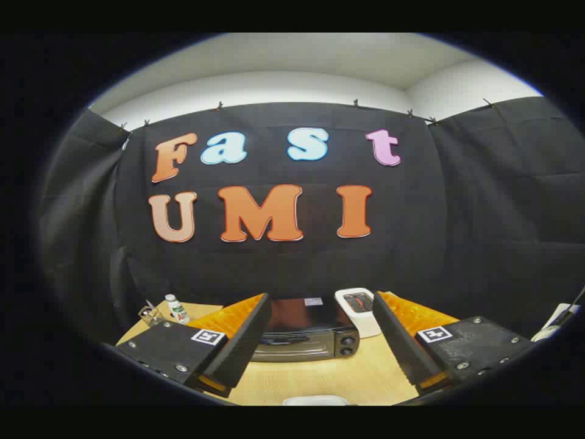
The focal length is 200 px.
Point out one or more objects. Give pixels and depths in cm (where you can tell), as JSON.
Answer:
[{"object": "white box-like appliance", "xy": [358, 310], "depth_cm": 56.5}, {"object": "wooden table", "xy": [347, 375], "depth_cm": 35.8}, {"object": "dark toaster oven", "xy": [308, 332], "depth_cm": 43.2}, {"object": "small white bottle", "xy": [176, 308]}, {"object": "clear glass", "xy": [151, 315]}]

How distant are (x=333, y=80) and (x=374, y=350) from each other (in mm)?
2139

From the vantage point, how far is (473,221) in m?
0.751

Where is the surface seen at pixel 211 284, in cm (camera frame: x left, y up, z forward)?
(40.7, -35.1, 86.9)

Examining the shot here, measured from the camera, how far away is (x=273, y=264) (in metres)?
0.876

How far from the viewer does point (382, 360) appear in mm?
393

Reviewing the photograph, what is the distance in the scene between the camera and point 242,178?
885mm

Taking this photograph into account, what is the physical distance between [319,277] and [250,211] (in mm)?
464

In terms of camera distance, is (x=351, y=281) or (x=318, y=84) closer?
(x=351, y=281)

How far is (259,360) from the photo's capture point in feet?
1.429

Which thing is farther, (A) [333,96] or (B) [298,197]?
(A) [333,96]

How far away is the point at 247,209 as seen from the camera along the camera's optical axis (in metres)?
0.879

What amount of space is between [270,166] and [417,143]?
0.857 metres

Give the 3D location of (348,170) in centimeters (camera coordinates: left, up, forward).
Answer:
(-25.9, 27.2, 90.0)

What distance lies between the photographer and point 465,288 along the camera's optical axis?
746 mm

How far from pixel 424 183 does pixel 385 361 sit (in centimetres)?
100.6

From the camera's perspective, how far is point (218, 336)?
7.7cm
